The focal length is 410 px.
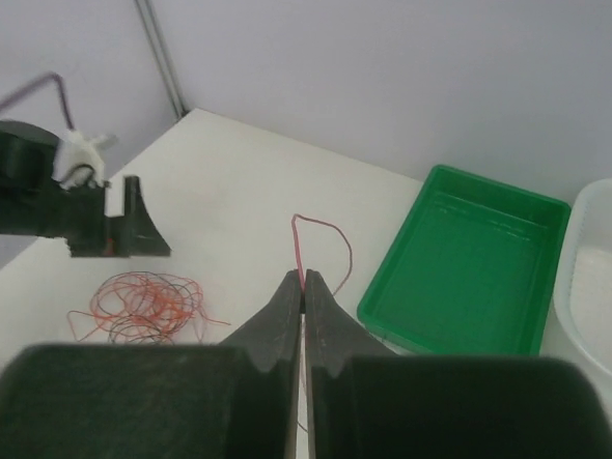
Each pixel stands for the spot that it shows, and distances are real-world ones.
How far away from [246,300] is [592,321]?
55.6cm

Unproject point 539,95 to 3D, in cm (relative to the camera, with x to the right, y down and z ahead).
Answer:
(35.6, -20.4, 61.5)

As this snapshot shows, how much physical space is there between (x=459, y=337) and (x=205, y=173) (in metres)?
0.616

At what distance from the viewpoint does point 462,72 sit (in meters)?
0.650

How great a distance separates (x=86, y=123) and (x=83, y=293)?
0.404 m

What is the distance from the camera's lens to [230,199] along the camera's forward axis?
849 mm

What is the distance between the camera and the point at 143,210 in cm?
51.6

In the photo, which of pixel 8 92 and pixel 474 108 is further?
pixel 8 92

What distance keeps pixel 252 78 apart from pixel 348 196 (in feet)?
1.122

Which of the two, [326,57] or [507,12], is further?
[326,57]

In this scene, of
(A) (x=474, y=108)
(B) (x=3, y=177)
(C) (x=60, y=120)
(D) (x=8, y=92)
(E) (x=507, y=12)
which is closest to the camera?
(B) (x=3, y=177)

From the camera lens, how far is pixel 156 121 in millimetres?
1068

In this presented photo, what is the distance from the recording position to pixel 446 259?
721mm

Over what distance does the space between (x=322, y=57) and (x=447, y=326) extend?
0.532 metres

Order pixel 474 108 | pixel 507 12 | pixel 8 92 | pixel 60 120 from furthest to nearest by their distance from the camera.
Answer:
1. pixel 60 120
2. pixel 8 92
3. pixel 474 108
4. pixel 507 12

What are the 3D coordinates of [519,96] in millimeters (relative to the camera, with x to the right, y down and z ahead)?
(333, -208, 632)

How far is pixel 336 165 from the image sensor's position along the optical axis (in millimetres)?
898

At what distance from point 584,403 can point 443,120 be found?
763mm

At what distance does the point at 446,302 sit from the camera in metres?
0.668

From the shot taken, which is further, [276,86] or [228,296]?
[276,86]

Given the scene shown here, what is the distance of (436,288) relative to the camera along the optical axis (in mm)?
685

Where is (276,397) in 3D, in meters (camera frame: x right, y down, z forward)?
(-0.003, 0.019, 0.046)

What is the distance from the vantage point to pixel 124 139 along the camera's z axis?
100.0 centimetres
